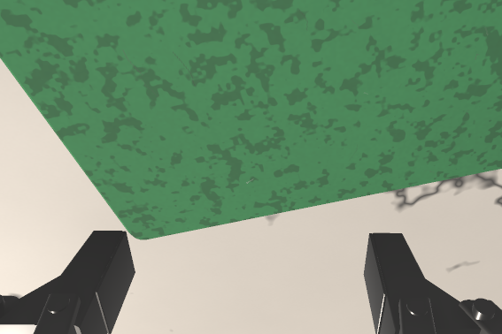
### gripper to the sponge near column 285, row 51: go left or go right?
Right, judging by the image.

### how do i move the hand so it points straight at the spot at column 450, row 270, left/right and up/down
Roughly 2.9 inches to the right and 1.4 inches down.

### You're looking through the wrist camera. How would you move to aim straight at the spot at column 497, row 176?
3.0 inches to the right and 0.6 inches up, roughly.

